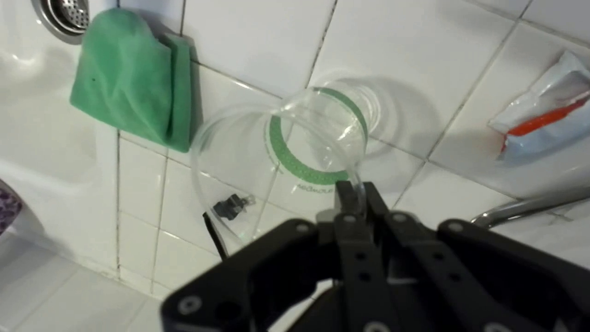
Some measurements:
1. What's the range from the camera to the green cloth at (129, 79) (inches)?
10.8 in
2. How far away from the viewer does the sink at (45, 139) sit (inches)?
15.0 in
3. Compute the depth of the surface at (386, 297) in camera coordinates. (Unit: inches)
3.1 in
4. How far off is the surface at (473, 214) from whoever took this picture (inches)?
11.1 in
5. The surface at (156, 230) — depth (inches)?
16.1 in
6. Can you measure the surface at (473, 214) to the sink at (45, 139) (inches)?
17.5 in
